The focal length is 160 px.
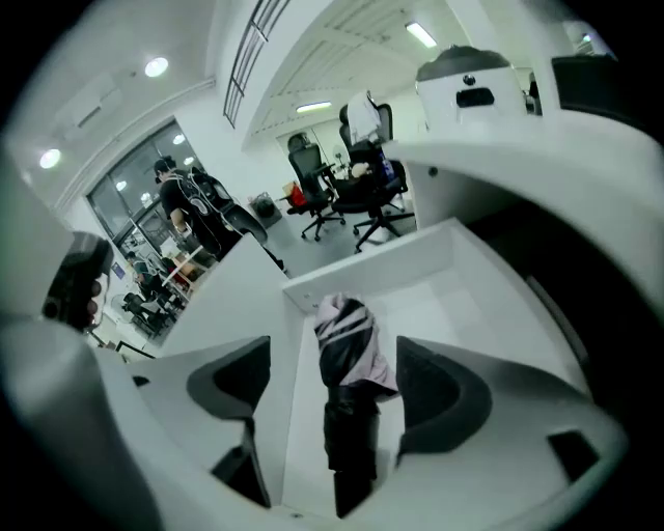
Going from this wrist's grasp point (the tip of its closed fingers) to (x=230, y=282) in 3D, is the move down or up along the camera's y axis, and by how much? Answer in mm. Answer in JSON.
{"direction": "up", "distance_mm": 29}

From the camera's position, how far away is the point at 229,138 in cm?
316.8

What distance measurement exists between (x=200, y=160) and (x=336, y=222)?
420.9 centimetres

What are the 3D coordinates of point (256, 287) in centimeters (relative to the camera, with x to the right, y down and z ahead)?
(-10.8, 3.6, 21.4)

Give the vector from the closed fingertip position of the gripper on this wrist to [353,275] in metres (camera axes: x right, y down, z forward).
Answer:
(0.040, -0.035, 0.127)

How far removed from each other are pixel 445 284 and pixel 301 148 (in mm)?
1740

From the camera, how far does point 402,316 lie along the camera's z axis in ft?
0.676

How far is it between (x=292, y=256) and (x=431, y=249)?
1856 mm

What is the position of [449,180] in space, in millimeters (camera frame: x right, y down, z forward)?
(159, -111, 166)

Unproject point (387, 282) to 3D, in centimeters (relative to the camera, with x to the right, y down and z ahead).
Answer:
(8.8, 3.0, 23.6)

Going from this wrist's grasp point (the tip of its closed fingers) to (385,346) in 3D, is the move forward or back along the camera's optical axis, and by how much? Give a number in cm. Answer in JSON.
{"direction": "forward", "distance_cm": 8.1}

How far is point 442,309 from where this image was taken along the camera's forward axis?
0.594 ft

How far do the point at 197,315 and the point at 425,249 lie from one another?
287 millimetres

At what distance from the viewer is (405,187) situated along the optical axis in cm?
96.3

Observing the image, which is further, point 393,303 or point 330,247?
point 330,247

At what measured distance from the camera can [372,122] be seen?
0.903 metres

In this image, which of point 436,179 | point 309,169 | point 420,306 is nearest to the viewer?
point 436,179

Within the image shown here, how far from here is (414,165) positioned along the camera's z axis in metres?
0.161

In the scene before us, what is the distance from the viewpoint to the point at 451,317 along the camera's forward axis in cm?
16.7

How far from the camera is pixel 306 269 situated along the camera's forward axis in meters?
1.570

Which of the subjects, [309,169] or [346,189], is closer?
[346,189]

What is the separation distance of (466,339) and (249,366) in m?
0.216

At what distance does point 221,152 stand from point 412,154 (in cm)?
523.0

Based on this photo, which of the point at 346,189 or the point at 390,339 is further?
the point at 346,189

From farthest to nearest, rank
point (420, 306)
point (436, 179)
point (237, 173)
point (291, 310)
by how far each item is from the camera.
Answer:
1. point (237, 173)
2. point (291, 310)
3. point (420, 306)
4. point (436, 179)

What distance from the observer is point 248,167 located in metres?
3.789

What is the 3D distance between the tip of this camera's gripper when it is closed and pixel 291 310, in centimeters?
17.7
